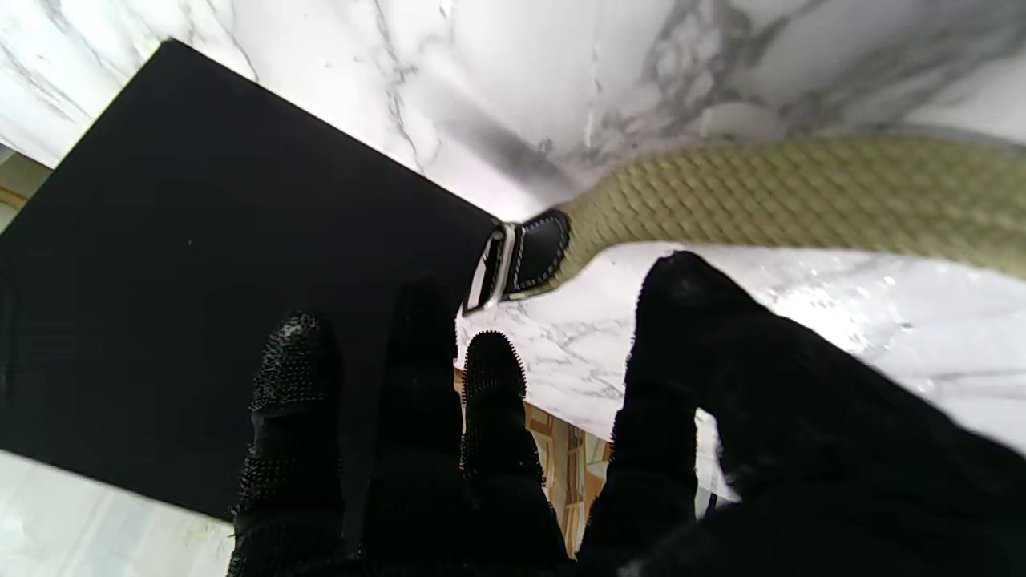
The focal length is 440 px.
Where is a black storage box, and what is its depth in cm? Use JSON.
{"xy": [201, 264], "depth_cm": 15.1}
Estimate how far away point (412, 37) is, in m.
0.126
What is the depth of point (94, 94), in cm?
22.4
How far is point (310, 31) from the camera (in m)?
0.137
